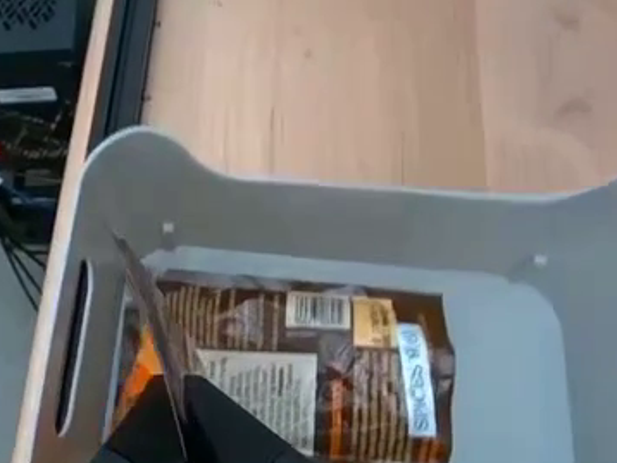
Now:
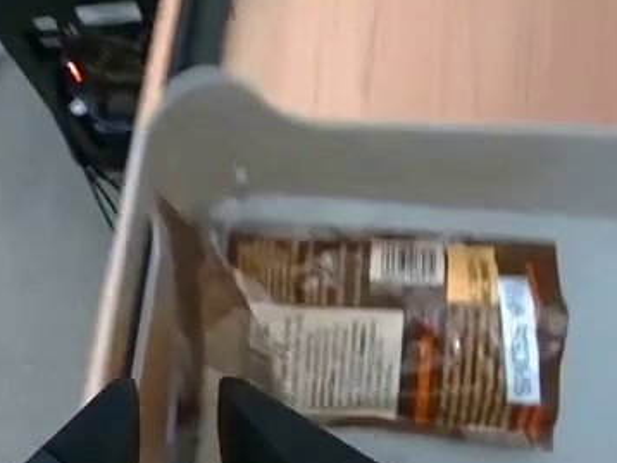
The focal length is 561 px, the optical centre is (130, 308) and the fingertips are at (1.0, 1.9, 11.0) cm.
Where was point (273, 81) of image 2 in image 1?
[190, 145]
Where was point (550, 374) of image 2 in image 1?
[444, 409]
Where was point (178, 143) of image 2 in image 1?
[113, 190]
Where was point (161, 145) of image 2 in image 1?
[96, 189]
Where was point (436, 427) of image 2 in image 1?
out of view
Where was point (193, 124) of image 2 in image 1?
[127, 173]
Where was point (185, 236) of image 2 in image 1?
[115, 283]
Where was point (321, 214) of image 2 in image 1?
[241, 266]
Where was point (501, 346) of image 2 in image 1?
[401, 385]
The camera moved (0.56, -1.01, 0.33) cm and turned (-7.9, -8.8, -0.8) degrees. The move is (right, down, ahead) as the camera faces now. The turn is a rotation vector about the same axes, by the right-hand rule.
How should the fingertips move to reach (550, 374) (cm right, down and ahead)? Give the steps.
In image 1: (444, 409)
Lens distortion: small
With the camera's turn undone = (444, 409) rotated by (7.9, 8.8, 0.8) degrees = (561, 342)
Disparity in y = 342 - 374 = -32 px
Pixels from centre = 342 - 308 = 34 px
Depth = (focal length * move down - pixels from centre * move ahead) / disparity = (561 * (-1.01) - 34 * 0.33) / (-32) = (-566.61 - 11.22) / (-32) = -577.83 / (-32) = 18.1 cm
Right of the camera ≈ 13.8 cm
Down from the camera ≈ 2.2 cm
From the fingertips = (right, down, depth) - fingertips = (13.8, 2.2, 18.1) - (1.0, 1.9, 11.0) = (12.8, 0.3, 7.1) cm
Would the fingertips close on that exact spot? no
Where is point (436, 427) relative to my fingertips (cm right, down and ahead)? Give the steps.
In image 1: out of view, so can't triangulate
Depth ≈ 19.1 cm
Right of the camera ≈ 10.6 cm
Down from the camera ≈ 4.1 cm
From the fingertips = (right, down, depth) - fingertips = (10.6, 4.1, 19.1) - (1.0, 1.9, 11.0) = (9.6, 2.2, 8.1) cm
Would the fingertips close on that exact spot? no
